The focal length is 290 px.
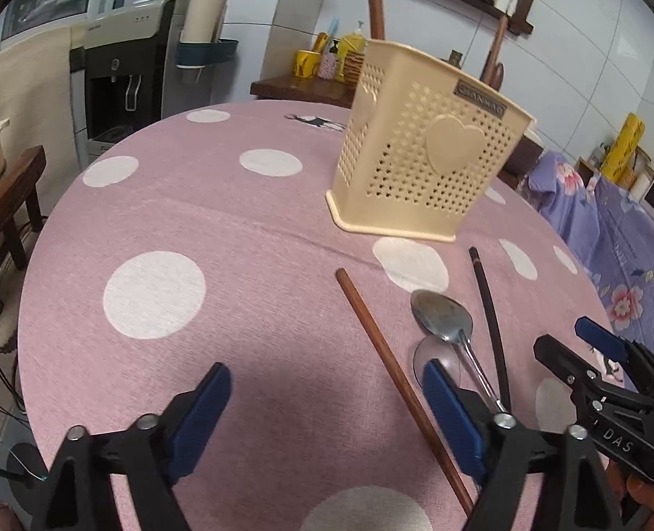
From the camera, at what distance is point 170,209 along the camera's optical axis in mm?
204

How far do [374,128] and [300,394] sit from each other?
0.558 feet

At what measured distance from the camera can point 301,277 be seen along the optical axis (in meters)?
0.188

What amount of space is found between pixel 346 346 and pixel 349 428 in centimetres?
4.8

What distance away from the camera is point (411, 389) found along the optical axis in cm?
14.2

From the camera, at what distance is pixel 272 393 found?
0.129 m

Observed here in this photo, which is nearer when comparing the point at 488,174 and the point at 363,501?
the point at 363,501

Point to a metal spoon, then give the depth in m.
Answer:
(447, 324), 0.173 m

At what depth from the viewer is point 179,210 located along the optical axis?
20.6 centimetres

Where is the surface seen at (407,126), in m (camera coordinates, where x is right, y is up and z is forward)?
(0.055, 0.095, 0.172)

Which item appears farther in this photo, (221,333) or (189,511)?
(221,333)

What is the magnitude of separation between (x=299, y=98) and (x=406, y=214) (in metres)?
0.593

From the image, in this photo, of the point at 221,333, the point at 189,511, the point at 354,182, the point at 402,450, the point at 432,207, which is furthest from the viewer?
the point at 432,207

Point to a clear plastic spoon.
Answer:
[431,353]

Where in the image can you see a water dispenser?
[127,70]

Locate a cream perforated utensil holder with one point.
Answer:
(424,157)

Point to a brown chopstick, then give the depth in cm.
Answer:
(396, 375), 14.8 cm

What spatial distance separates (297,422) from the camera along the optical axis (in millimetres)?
121

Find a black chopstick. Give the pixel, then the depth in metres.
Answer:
(488,315), 0.206 metres

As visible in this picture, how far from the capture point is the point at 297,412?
12.5cm

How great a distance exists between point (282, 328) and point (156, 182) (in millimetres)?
193

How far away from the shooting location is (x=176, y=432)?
5.9 centimetres

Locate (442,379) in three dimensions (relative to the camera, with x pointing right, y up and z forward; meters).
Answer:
(0.042, -0.041, 0.091)
